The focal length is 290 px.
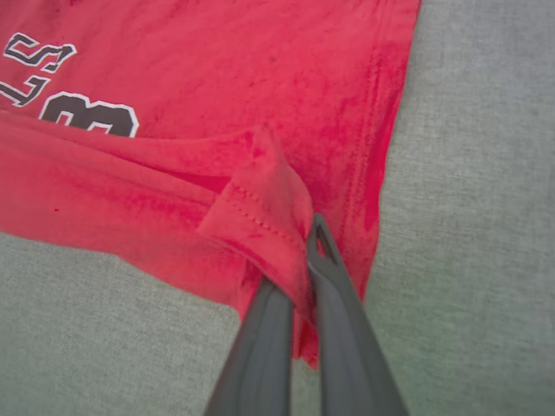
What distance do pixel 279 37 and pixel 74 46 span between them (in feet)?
0.501

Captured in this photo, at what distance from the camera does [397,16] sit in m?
0.150

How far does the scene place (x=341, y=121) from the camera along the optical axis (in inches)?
5.55

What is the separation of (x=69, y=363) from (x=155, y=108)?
14.8 cm

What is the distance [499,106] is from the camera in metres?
0.126

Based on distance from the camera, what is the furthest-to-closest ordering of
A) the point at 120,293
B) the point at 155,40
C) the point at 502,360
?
the point at 155,40 → the point at 120,293 → the point at 502,360

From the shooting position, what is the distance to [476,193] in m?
0.119

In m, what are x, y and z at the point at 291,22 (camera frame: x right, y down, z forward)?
(0.008, -0.112, 0.167)

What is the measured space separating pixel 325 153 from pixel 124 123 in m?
0.121

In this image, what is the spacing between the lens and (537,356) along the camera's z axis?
102 millimetres

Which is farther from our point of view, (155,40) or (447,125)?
(155,40)

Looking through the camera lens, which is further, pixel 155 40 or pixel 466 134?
pixel 155 40

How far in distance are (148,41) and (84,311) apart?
0.560ft

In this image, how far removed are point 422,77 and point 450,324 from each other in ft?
0.392

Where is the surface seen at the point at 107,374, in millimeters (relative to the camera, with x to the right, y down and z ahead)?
(-87, 85, 149)

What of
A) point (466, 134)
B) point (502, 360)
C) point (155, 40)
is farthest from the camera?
point (155, 40)

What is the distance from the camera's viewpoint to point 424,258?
0.119m

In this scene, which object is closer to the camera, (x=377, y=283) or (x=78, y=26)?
(x=377, y=283)

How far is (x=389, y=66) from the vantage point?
0.141m

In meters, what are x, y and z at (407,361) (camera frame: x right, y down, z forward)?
(0.055, 0.065, 0.114)

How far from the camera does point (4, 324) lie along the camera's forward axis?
0.173m

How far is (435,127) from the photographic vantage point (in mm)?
130

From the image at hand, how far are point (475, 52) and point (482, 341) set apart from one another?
0.466ft
